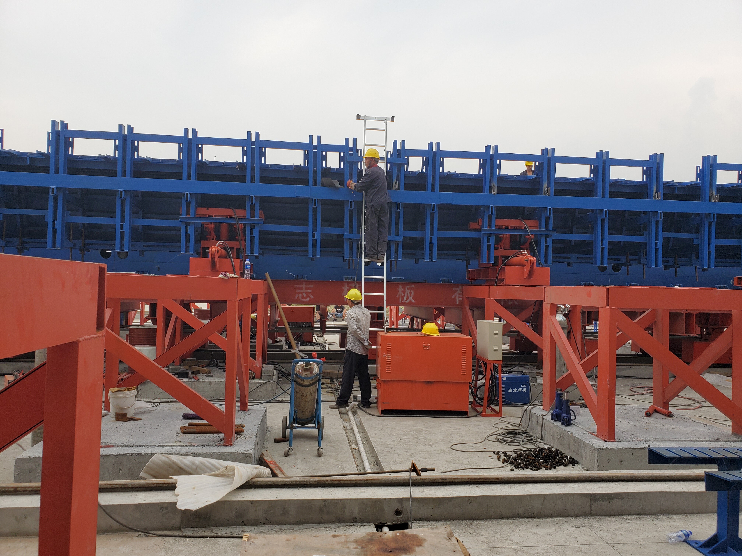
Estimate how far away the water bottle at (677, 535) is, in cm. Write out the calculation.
Endpoints: (667, 540), (692, 533)
True size ~ 17.6 cm
Apparent size = sqrt((692 - 667)**2 + (540 - 533)**2) = 26 px
Focal length ~ 560 px
Depth = focal length * true size / apparent size = 560 * 17.6 / 26 = 379.1 cm
